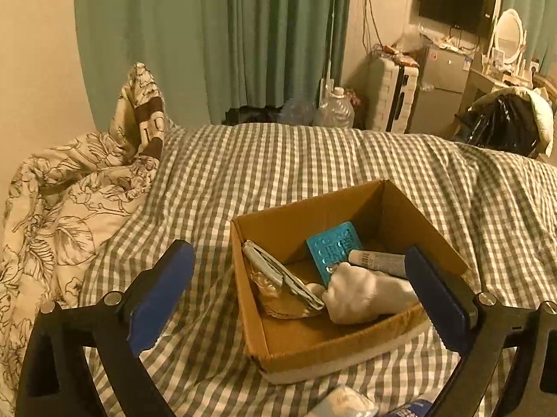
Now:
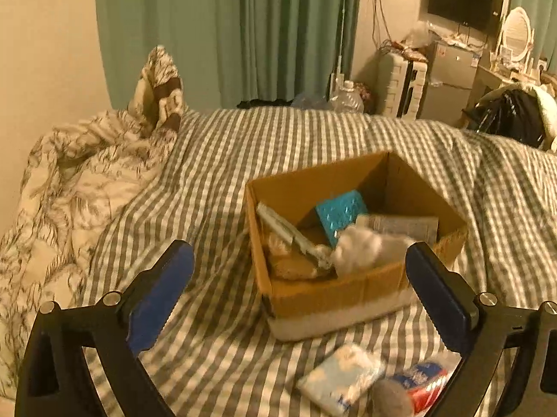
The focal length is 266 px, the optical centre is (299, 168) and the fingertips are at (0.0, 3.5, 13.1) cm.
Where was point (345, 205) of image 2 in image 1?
[338, 238]
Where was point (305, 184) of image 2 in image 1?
[295, 219]
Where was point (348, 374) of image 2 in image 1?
out of view
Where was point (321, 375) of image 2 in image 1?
out of view
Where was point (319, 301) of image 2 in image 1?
[310, 358]
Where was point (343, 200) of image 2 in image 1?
[335, 233]
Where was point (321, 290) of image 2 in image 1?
[312, 350]
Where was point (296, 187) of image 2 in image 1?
[286, 222]
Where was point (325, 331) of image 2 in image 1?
[318, 375]
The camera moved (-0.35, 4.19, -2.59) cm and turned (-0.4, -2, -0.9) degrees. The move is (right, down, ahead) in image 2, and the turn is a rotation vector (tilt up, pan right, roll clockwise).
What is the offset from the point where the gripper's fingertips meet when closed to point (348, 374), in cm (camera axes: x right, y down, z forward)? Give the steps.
In image 1: out of view, so can't triangulate
Depth by eye ≈ 18.6 cm
Right of the camera ≈ 4.5 cm
Down from the camera ≈ 19.0 cm
From the fingertips = (right, down, depth) − fingertips = (4.5, 19.0, 18.6) − (0.0, 3.5, 13.1) = (4.5, 15.5, 5.5) cm
Between the fingers? no
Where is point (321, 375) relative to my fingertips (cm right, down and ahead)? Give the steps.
In image 1: out of view, so can't triangulate
Depth by eye ≈ 18.6 cm
Right of the camera ≈ 2.0 cm
Down from the camera ≈ 18.8 cm
From the fingertips = (right, down, depth) − fingertips = (2.0, 18.8, 18.6) − (0.0, 3.5, 13.1) = (2.0, 15.3, 5.5) cm
Between the fingers? no
